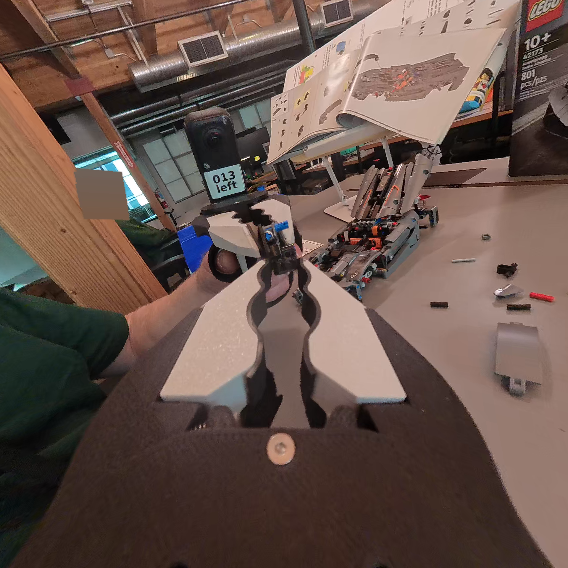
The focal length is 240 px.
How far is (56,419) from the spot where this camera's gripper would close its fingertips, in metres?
0.310

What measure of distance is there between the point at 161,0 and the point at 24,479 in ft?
18.198

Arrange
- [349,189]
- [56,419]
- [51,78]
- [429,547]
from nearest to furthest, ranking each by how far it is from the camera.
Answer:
[429,547]
[56,419]
[349,189]
[51,78]

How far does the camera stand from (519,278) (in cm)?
25.5

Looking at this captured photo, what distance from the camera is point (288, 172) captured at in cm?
189.0

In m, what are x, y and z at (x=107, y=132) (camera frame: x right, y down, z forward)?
(-3.031, -2.609, 4.100)

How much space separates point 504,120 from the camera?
4.362ft

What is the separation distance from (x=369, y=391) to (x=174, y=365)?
56mm

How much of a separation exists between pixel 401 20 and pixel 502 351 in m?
0.667

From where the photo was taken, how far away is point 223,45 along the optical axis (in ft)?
12.559

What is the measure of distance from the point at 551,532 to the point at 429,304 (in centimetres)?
18.5

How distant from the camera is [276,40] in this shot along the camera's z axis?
423.0 cm

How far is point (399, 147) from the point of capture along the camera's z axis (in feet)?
7.231

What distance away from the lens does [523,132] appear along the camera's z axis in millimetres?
417

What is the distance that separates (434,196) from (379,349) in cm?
57.6

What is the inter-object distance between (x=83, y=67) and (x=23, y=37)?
808 millimetres

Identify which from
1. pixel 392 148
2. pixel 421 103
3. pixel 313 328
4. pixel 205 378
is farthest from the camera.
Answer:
pixel 392 148

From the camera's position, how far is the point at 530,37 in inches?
14.15

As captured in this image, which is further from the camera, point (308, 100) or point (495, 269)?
point (308, 100)

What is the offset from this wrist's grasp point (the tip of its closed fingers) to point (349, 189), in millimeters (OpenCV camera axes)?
(230, -319, 690)

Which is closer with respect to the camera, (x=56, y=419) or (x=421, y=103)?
(x=56, y=419)

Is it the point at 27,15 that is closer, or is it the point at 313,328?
the point at 313,328

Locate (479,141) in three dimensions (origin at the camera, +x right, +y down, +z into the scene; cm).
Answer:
(124.7, -91.0, 151.9)

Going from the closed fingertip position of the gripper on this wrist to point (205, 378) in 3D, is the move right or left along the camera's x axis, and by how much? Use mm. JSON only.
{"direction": "left", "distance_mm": 23}

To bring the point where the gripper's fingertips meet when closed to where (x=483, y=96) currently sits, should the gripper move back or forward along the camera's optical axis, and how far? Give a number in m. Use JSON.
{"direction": "forward", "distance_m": 0.241}

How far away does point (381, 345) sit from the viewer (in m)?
0.079

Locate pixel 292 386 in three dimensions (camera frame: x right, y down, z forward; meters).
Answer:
(0.009, 0.105, 0.243)
